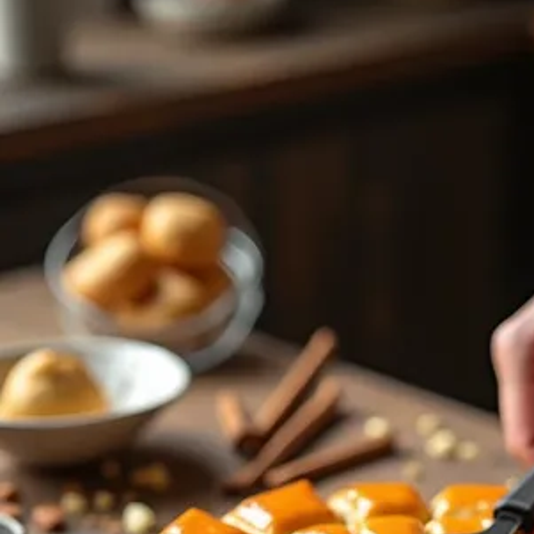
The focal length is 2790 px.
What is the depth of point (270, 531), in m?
1.391
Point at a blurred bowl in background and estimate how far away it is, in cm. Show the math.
Pixel: (185, 330)
Opposite edges: (45, 274), (263, 293)
Size in the image = sqrt((263 - 45)^2 + (293 - 274)^2) = 219 px
Physical size: about 13.8 cm
Depth = focal length * physical size / size in the image = 2790 * 13.8 / 219 = 175.8 cm
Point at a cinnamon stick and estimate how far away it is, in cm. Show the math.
Pixel: (330, 460)
Opposite edges: (267, 479), (392, 440)
Size in the image = sqrt((392 - 267)^2 + (479 - 440)^2) = 131 px
Physical size: about 7.5 cm
Depth = focal length * physical size / size in the image = 2790 * 7.5 / 131 = 159.7 cm
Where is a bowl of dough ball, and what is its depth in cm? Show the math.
Pixel: (160, 270)
Opposite edges: (48, 247), (261, 290)
Size in the image = sqrt((261 - 48)^2 + (290 - 247)^2) = 217 px
Physical size: about 13.7 cm
Depth = focal length * physical size / size in the image = 2790 * 13.7 / 217 = 176.1 cm
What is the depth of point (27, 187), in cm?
213.0
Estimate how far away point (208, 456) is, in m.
1.602
